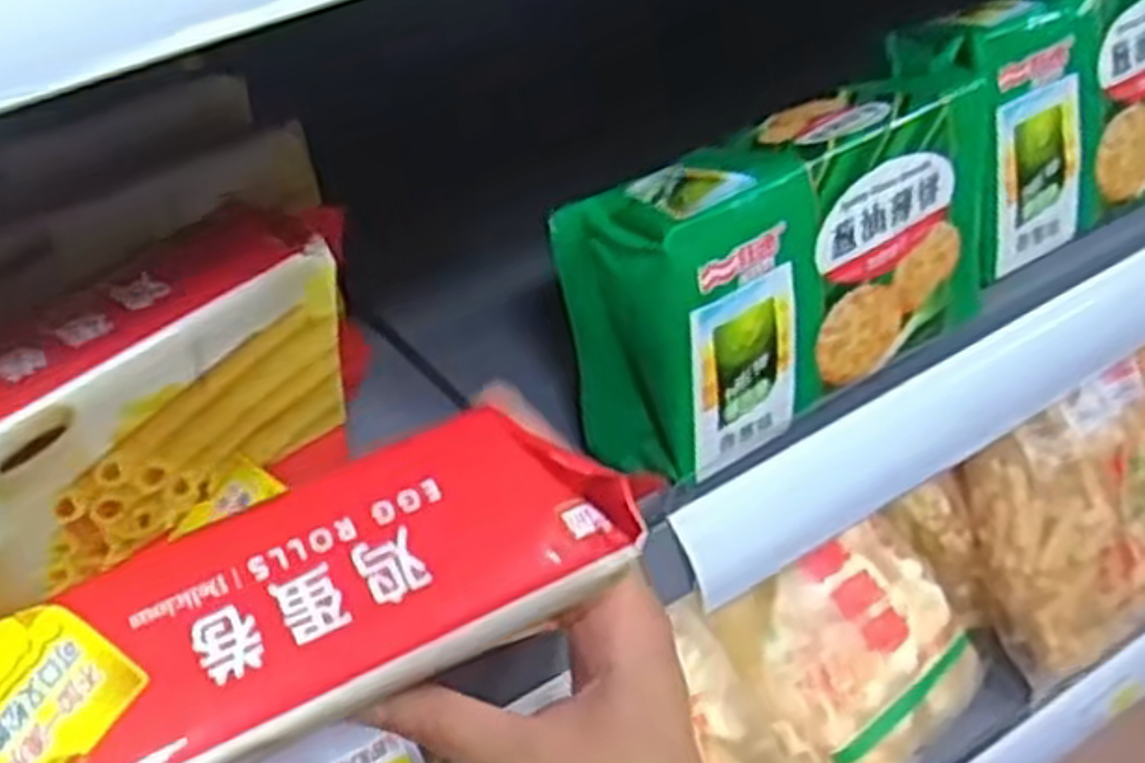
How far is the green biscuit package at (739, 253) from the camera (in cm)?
49.3
